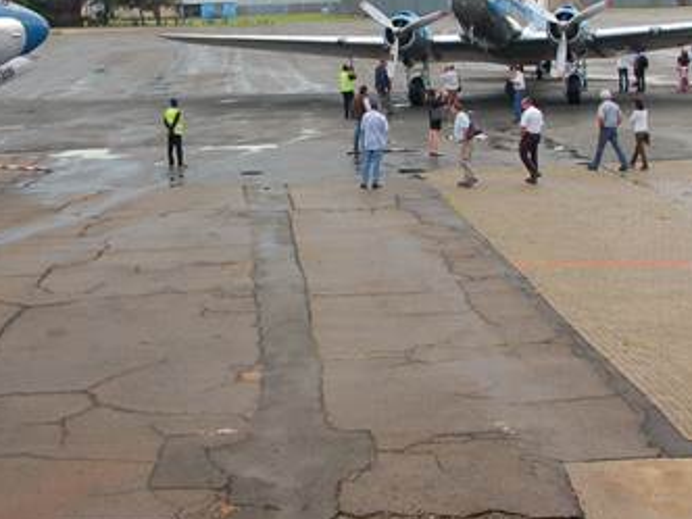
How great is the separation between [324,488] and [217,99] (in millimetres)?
29352

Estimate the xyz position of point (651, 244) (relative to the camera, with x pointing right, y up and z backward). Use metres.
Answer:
(3.91, 0.20, -13.58)

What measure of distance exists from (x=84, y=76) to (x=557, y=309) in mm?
39035

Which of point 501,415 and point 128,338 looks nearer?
point 501,415

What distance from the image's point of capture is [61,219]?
16034mm

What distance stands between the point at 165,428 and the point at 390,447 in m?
1.73

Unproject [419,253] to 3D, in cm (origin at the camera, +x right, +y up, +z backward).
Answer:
(93, 9, -1335)

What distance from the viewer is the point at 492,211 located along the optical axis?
15878 millimetres

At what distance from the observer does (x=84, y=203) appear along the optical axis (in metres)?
17.4

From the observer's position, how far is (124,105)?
3383 cm

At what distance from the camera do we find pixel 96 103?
34.8 metres

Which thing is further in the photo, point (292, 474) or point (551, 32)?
point (551, 32)

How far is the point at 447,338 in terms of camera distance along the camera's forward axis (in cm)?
997

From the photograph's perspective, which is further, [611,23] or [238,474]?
[611,23]

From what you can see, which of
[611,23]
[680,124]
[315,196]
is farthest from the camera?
[611,23]

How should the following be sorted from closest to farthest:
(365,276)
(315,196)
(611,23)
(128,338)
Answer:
(128,338), (365,276), (315,196), (611,23)

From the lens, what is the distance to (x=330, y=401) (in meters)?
8.49

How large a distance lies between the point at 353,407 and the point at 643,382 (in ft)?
7.93

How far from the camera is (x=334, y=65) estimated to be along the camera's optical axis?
172ft

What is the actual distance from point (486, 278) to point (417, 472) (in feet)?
17.0

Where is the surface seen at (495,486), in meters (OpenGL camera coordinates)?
(0.96, -1.46, -7.01)

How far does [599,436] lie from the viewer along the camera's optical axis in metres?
7.75

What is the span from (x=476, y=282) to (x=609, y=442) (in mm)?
4444
